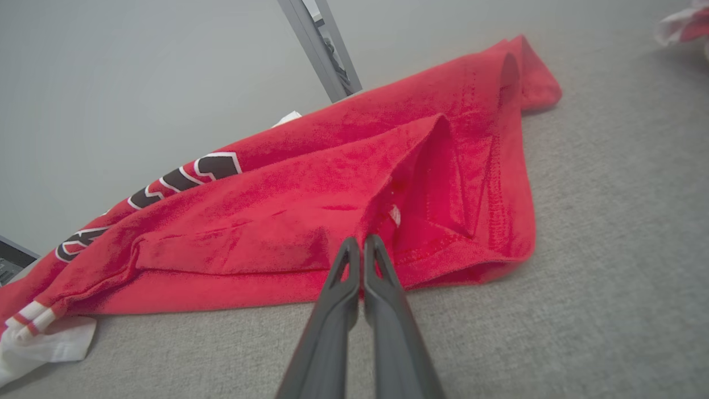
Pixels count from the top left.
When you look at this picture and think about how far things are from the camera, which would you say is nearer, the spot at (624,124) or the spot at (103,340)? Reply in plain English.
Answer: Of the spot at (624,124) and the spot at (103,340), the lower depth value goes to the spot at (624,124).
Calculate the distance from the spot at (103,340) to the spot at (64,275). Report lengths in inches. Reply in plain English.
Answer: A straight line from the spot at (103,340) to the spot at (64,275) would be 2.0 inches long.
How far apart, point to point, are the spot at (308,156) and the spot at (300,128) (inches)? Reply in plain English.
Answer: In the real scene, the spot at (308,156) and the spot at (300,128) are separated by 0.8 inches, point to point.
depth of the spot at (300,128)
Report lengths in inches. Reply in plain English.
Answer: The spot at (300,128) has a depth from the camera of 6.4 inches.
